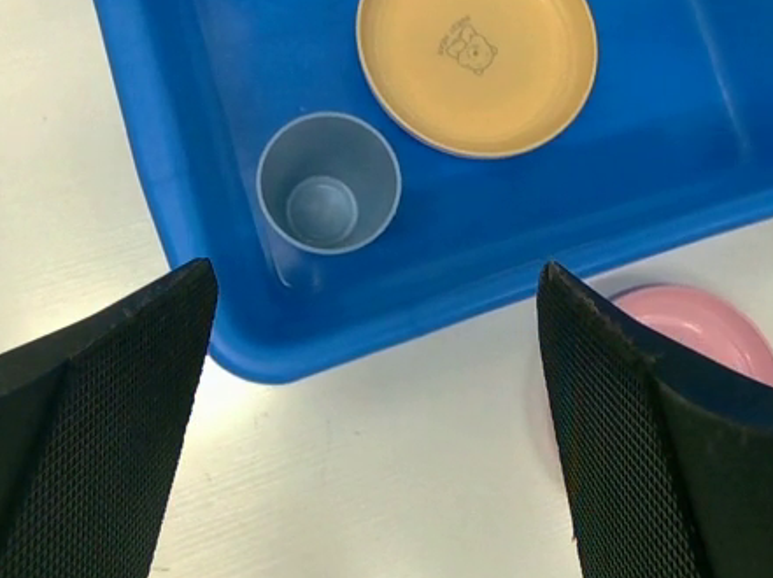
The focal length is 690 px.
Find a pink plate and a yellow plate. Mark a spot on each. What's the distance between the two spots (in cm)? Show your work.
Pink plate: pixel (686, 314), depth ~ 56.4 cm
Yellow plate: pixel (475, 25), depth ~ 57.3 cm
Gap across the image ~ 29.5 cm
Depth gap = 57.3 - 56.4 = 0.9 cm
Straight-line distance = sqrt(gap across the image**2 + depth gap**2) = sqrt(29.5**2 + 0.9**2) = 29.5 cm
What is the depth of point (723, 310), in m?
0.561
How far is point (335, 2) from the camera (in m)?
0.575
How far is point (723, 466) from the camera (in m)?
0.063
